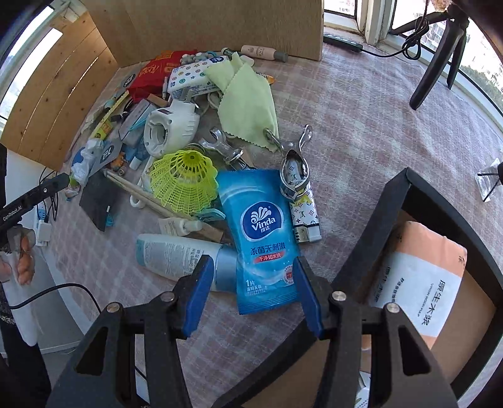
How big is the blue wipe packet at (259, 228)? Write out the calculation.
True size: about 12.2 cm
Edges: (250, 169), (273, 308)
Apparent size = sqrt((273 - 250)^2 + (308 - 169)^2) = 141 px
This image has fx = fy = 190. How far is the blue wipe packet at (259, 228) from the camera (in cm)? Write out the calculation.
Depth = focal length * true size / apparent size = 190 * 12.2 / 141 = 16.4 cm
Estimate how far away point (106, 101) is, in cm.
29.6
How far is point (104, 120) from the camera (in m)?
0.277
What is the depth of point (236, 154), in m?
0.159
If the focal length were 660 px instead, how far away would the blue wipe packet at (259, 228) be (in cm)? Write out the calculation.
Depth = focal length * true size / apparent size = 660 * 12.2 / 141 = 57.1 cm
